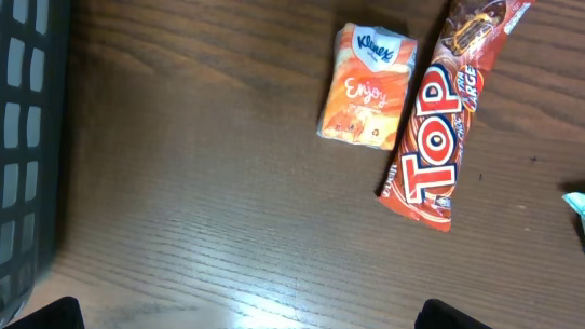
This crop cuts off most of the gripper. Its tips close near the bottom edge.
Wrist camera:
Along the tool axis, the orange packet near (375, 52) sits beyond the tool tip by 17.0 centimeters.
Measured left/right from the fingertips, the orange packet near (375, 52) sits 8.2 centimeters right.
